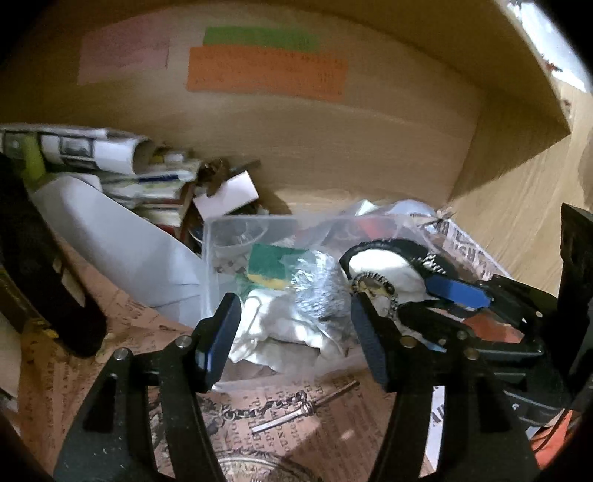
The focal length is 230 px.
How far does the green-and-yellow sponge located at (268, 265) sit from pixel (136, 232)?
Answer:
Roughly 130 millimetres in a straight line.
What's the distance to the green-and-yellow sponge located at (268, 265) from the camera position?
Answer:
Estimated at 200 millimetres.
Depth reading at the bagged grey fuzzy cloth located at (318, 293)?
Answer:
I'd estimate 168 millimetres.
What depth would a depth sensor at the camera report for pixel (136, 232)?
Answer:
Somewhere near 174 millimetres.
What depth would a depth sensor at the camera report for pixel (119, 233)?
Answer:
Roughly 161 millimetres from the viewpoint.
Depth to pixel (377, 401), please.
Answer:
Somewhere near 163 millimetres.
